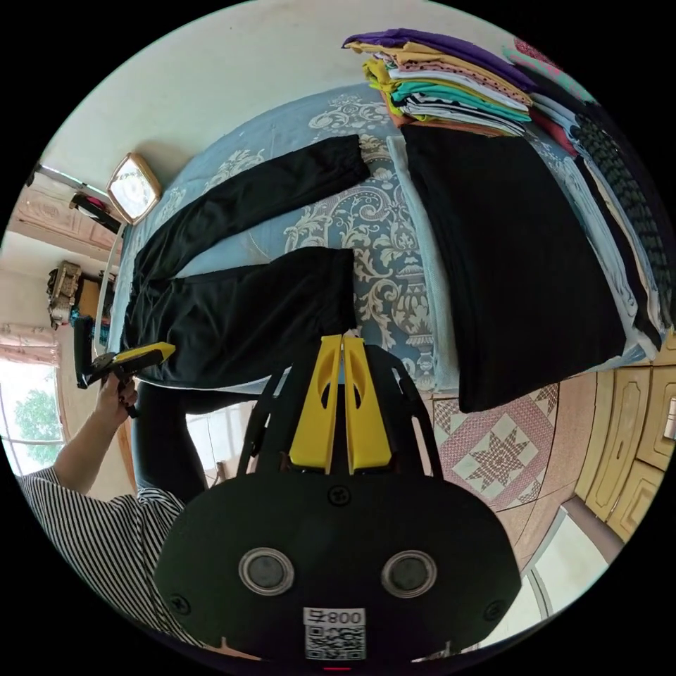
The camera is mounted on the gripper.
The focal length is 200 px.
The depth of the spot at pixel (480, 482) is 57.3cm.
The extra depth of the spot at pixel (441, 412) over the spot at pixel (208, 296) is 34.5cm.
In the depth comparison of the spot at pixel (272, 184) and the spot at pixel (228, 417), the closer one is the spot at pixel (272, 184).
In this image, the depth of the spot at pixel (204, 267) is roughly 33.8cm.
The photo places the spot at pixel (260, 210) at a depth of 29.7cm.
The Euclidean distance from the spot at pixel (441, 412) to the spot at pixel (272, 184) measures 84.7cm.
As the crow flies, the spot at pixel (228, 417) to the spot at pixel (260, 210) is 100.1cm.
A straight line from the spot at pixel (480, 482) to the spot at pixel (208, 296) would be 109.1cm long.
